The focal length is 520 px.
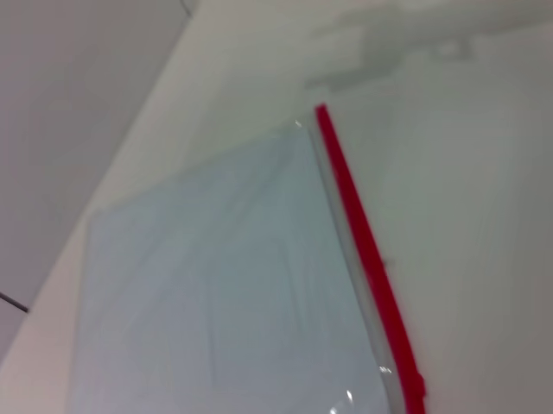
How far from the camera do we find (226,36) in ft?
1.740

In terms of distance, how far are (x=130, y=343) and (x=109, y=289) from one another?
0.057 meters

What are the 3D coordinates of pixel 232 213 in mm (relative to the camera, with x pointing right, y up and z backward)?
(-26, -3, -365)

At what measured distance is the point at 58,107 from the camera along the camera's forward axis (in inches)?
17.80

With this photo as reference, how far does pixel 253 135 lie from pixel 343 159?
0.091m

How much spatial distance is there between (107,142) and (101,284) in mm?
164

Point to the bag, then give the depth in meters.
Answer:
[225, 285], 0.328 meters

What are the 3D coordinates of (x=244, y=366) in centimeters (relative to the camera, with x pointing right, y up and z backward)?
(-1.4, -8.5, -28.7)

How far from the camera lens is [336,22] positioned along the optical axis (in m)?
0.453

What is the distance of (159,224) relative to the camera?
1.295 feet

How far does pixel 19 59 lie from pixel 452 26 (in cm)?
33.2

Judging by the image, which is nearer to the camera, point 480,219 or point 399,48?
point 480,219

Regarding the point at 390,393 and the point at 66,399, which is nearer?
the point at 390,393

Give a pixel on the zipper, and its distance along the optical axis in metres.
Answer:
(367, 260), 0.292 metres

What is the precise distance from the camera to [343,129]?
14.48 inches

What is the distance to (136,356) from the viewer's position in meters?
0.326

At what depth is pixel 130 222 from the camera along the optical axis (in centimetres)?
41.4

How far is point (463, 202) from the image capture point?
0.288 m

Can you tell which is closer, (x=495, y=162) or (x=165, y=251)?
(x=495, y=162)
